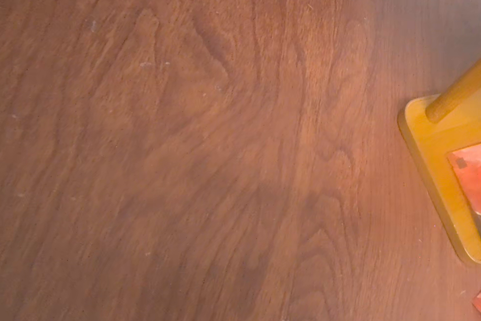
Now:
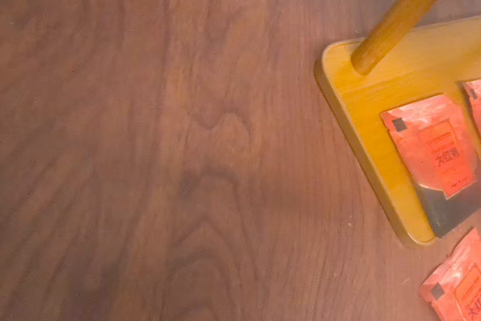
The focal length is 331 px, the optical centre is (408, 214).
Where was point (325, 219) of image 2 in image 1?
[401, 234]
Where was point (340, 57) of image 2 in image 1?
[417, 110]
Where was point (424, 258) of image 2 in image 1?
[478, 275]
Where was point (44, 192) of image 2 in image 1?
[230, 198]
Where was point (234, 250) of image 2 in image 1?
[339, 251]
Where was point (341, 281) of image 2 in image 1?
[413, 285]
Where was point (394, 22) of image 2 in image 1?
[464, 85]
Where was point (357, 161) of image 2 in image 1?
[426, 191]
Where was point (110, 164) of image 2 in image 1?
[266, 183]
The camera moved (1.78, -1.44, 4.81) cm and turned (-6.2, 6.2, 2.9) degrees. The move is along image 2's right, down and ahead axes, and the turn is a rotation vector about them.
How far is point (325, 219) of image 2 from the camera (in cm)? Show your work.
Match in image 1: (401, 234)
Lens distortion: small
With the camera's turn undone = (401, 234) rotated by (6.2, -6.2, -2.9) degrees = (365, 199)
Shift in x = 365 − 325 = 40 px
Pixels from centre = 365 − 408 = -43 px
Depth = (focal length × move right − pixels from centre × move ahead) / shift = (331 × 1.78 − (-43) × 4.81) / 40 = (589.18 − (-206.83)) / 40 = 796.01 / 40 = 19.9 cm
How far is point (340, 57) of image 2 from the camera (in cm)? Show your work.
Match in image 1: (417, 110)
Lens distortion: small, but non-square pixels can throw off triangulation
Depth ≈ 21.3 cm
